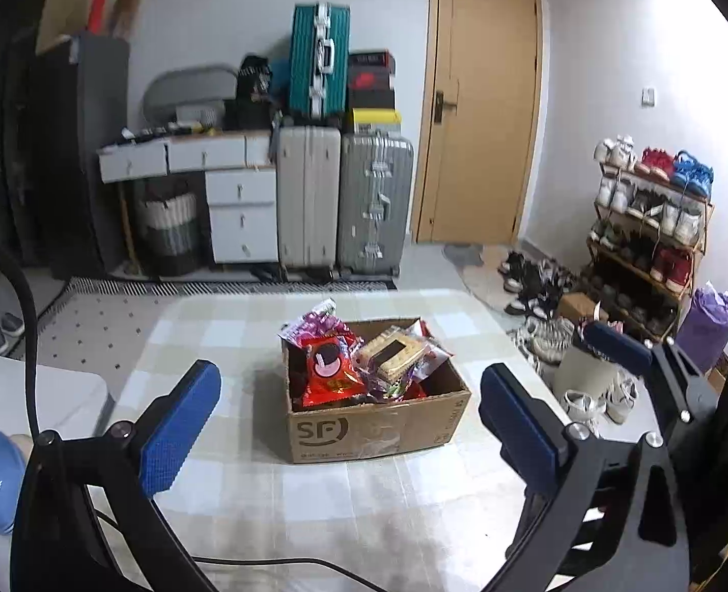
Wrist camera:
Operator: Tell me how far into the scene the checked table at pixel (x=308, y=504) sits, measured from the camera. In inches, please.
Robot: 12.0
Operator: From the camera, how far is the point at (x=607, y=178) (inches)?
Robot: 49.7
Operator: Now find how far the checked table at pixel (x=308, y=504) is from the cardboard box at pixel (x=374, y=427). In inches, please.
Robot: 4.9
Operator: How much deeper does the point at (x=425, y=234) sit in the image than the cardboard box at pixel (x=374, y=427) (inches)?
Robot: 82.7
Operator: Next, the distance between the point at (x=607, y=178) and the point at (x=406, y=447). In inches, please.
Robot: 70.9
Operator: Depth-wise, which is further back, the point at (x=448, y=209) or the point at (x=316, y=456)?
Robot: point at (x=448, y=209)
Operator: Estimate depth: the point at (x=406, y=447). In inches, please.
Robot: 14.7
